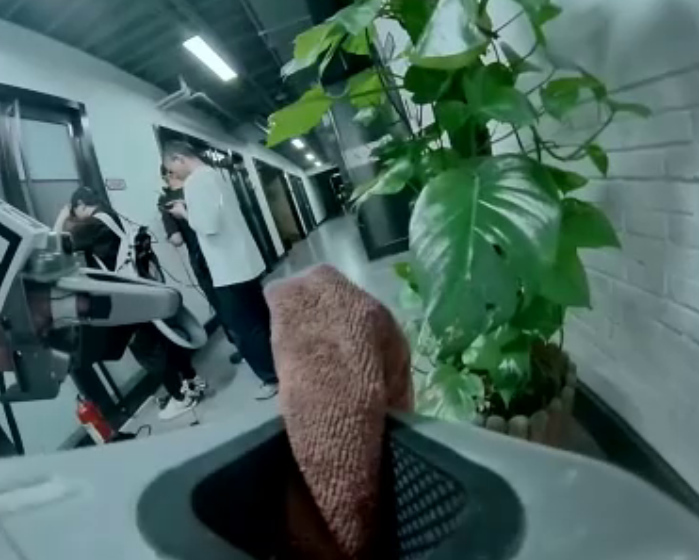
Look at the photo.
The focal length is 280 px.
- closer to camera: pixel (172, 153) or the plant located at (488, 212)? Answer in a sentence.
- Measured from the camera, the closer of pixel (172, 153) and the plant located at (488, 212) is the plant located at (488, 212).
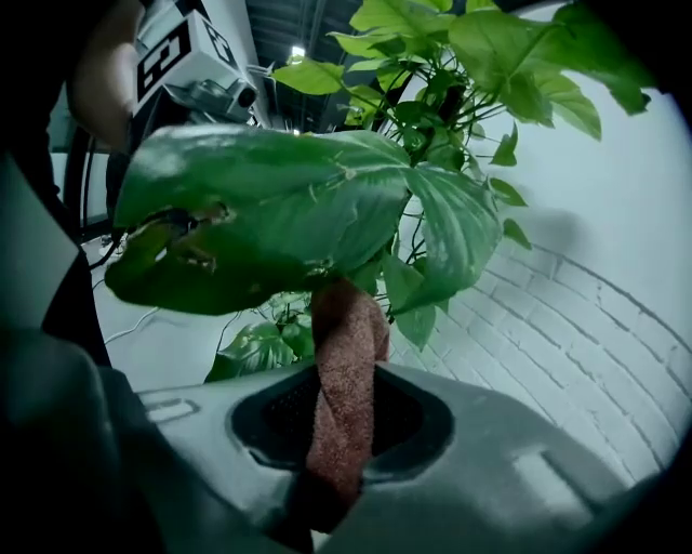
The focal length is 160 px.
- closer to camera: pixel (438, 342) or the cloth located at (348, 345)? Answer in a sentence.
- Measured from the camera, the closer of pixel (438, 342) and the cloth located at (348, 345) is the cloth located at (348, 345).
